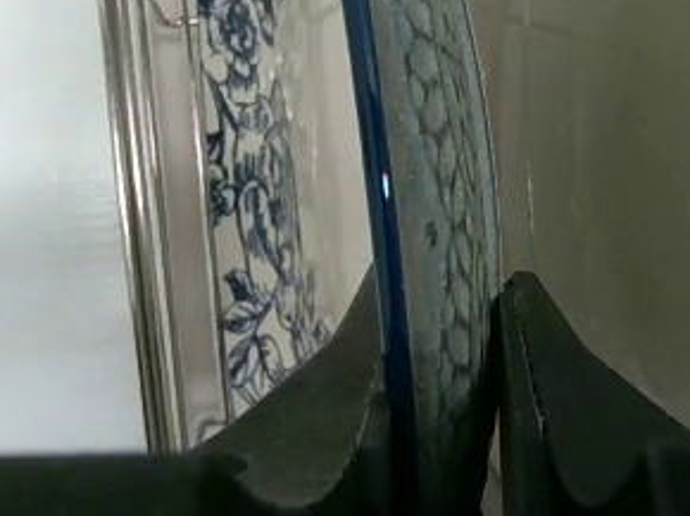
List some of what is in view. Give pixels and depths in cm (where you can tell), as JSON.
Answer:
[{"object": "rack", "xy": [124, 70], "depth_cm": 22.3}, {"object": "blue floral plate", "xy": [291, 46]}]

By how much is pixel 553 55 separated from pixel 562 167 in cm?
2.9

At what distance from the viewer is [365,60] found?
0.088 m

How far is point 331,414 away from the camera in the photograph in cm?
9.1

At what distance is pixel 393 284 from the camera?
93mm

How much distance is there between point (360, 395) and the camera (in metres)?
0.096

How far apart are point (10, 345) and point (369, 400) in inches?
10.85

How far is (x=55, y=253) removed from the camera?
344 mm

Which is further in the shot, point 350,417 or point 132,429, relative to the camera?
point 132,429

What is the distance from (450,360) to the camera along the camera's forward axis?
0.104 m

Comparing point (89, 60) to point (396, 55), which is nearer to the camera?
point (396, 55)

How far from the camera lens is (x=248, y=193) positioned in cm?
23.7

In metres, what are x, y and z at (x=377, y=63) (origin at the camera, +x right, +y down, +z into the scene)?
(0.003, -0.019, 0.089)

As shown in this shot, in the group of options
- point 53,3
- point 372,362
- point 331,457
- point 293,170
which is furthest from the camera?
point 53,3

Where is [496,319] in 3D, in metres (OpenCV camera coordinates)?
(0.020, 0.008, 0.122)

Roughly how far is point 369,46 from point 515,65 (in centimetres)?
16.7

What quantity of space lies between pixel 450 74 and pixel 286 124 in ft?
0.368

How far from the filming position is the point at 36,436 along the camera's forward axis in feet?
1.137
